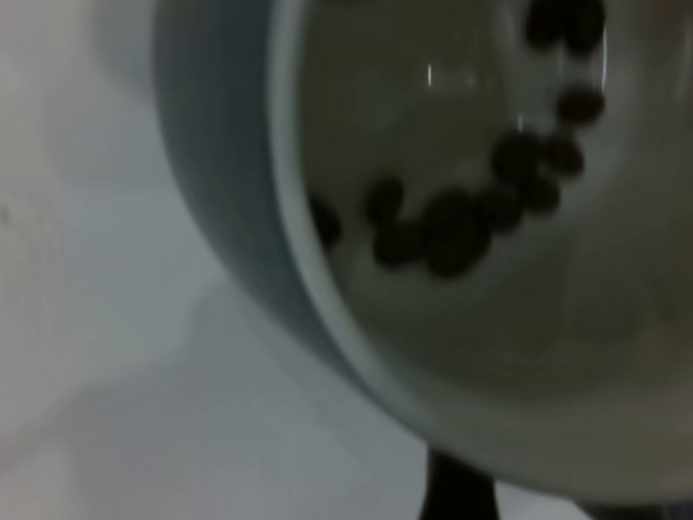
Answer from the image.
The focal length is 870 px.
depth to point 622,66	17.7 cm
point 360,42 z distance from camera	16.5 cm
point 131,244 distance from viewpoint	16.4 cm
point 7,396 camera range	16.6 cm
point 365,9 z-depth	16.3 cm
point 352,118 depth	16.8 cm
